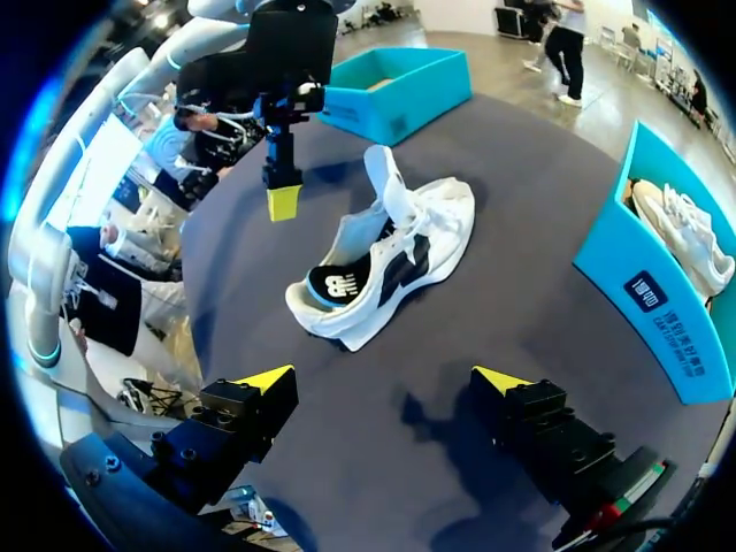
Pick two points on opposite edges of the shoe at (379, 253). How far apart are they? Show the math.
Actual size ≈ 13.8 cm
Edge pixels: (338, 229), (432, 283)
Size in the image = √((432 − 338)² + (283 − 229)²) = 108 px
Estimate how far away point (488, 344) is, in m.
0.273
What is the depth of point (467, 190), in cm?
30.1
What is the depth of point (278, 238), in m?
0.455
